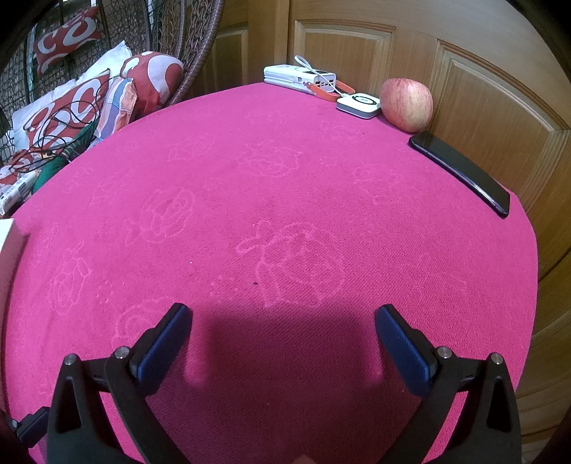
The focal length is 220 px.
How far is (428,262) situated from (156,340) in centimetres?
16.7

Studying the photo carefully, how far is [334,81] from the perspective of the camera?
0.333m

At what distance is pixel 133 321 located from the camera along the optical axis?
105mm

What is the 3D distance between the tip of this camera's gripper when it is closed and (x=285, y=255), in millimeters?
28

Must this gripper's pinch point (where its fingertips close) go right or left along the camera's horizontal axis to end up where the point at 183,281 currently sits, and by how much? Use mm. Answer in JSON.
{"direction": "left", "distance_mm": 62}

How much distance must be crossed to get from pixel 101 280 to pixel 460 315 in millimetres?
254

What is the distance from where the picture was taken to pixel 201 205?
0.161m

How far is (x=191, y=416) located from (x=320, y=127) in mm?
295

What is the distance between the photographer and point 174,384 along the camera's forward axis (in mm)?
86

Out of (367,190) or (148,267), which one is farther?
(367,190)

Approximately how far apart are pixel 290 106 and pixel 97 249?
1.028ft

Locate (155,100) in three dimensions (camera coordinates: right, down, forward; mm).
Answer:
(-228, -251, 283)

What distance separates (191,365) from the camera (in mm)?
93

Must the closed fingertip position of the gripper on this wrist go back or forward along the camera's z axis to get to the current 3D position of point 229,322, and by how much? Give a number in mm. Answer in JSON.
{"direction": "back", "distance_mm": 20}

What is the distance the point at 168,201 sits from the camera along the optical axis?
0.541 feet

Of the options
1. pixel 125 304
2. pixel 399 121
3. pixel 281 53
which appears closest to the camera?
pixel 125 304

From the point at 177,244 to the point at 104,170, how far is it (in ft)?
0.639

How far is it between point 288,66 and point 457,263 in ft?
1.548

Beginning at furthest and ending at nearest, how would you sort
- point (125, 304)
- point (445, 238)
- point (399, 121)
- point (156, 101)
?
point (156, 101), point (399, 121), point (445, 238), point (125, 304)

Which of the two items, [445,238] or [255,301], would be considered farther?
[445,238]

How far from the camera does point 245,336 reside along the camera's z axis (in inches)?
4.14

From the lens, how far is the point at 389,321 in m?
0.090

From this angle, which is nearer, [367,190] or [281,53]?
[367,190]

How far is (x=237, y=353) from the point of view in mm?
99

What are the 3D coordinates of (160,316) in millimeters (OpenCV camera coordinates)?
(-71, 43, 109)

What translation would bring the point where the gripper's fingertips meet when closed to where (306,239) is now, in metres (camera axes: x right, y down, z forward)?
(0.014, -0.038, 0.013)

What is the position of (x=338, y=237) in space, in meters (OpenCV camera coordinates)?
(0.037, -0.003, 0.143)
